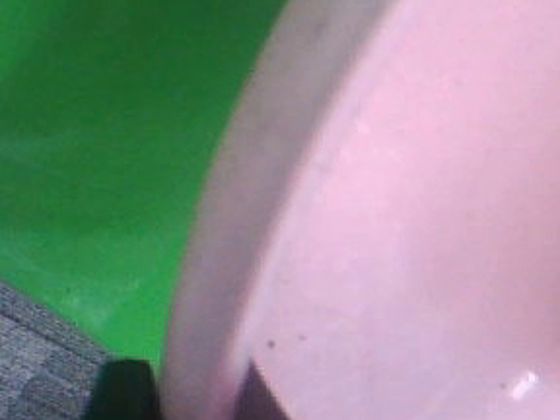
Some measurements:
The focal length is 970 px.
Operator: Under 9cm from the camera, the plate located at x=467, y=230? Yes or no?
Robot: no
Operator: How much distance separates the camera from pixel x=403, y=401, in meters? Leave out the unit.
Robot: 0.138
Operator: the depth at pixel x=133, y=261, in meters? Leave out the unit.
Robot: 0.223
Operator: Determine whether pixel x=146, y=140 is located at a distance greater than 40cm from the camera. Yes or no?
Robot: no
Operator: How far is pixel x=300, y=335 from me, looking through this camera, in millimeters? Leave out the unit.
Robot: 120
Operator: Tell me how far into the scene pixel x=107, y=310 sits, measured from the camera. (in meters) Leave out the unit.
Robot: 0.227
